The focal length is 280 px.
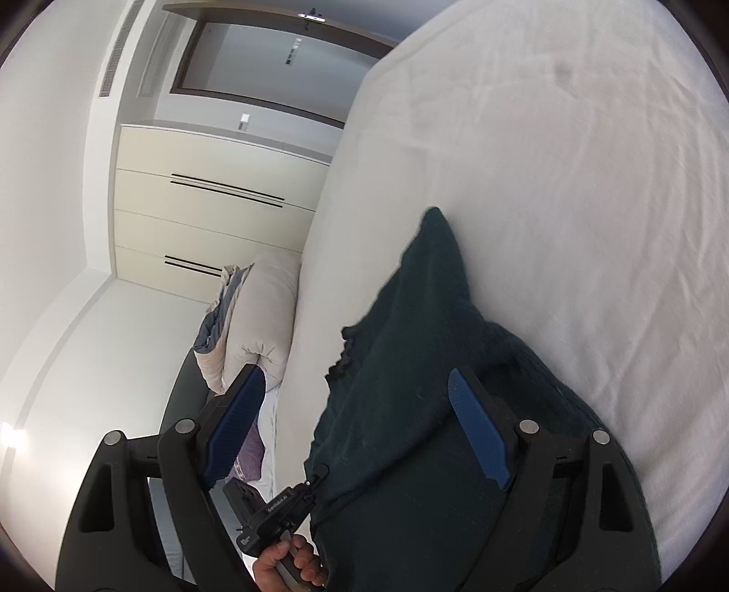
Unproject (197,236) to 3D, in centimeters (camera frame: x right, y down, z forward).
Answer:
(-146.0, -53.1, 228.7)

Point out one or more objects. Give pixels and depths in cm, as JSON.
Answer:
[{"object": "sweater", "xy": [401, 410], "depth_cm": 22.9}, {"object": "bed", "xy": [570, 205], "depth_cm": 12.0}]

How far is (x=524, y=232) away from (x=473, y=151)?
0.364ft

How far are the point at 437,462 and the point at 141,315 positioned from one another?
2.86 meters

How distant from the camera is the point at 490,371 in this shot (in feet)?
0.50

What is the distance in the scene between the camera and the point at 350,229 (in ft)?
1.93

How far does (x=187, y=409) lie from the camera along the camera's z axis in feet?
4.92

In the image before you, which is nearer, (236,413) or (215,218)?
(236,413)

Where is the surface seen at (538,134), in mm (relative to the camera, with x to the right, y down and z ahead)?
(130, -112, 144)

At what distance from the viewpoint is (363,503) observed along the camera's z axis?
25.5 centimetres

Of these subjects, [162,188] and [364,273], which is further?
[162,188]

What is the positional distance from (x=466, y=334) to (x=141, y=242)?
9.892 feet

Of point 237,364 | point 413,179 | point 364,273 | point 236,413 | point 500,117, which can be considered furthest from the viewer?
point 237,364

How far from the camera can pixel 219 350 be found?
1.19m

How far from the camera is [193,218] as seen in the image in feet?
7.19

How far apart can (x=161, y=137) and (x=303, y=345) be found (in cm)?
230.9

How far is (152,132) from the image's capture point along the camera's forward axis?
167.6 centimetres

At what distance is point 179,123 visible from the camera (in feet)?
6.43
